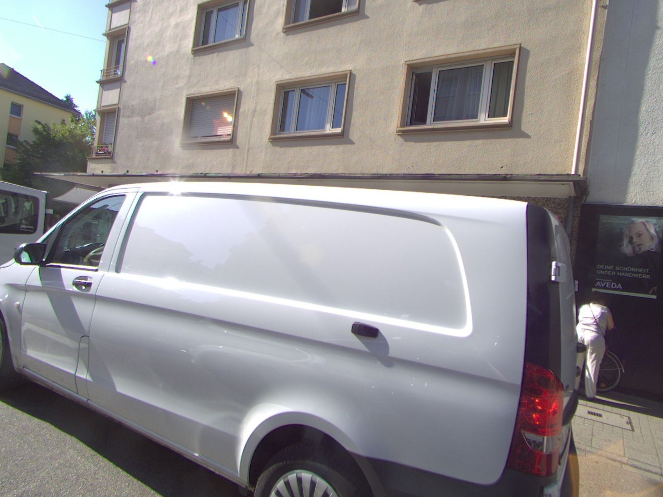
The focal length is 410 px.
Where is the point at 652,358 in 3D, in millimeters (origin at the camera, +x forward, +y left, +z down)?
(5738, -4782, 1577)

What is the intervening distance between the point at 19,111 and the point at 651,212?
5049 cm

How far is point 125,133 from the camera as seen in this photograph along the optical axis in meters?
14.7

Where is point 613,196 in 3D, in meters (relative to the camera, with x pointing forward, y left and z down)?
(6.26, -4.50, -0.79)

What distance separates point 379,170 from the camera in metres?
8.76

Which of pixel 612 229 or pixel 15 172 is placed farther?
pixel 15 172

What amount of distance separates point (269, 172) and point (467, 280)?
9552 millimetres

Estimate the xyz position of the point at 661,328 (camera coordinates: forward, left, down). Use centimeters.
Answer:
(569, -486, 113)

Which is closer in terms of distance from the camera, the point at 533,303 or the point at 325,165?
the point at 533,303

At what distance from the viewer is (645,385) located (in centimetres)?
580

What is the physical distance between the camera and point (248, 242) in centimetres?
232

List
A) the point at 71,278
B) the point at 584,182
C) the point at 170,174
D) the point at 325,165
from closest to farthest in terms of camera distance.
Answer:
the point at 71,278
the point at 584,182
the point at 325,165
the point at 170,174

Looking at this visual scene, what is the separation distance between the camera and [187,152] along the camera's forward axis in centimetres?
1266

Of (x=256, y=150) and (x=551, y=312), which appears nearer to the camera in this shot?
(x=551, y=312)

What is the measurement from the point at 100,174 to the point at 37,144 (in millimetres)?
26962

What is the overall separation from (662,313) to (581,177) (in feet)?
7.67

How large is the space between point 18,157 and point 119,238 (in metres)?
47.8

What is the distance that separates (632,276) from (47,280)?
24.0 ft

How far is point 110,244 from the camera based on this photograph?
2.97 m

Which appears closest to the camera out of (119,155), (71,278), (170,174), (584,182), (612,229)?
(71,278)

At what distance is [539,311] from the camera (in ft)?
4.65

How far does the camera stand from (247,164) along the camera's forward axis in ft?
36.5

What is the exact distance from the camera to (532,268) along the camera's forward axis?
151 cm
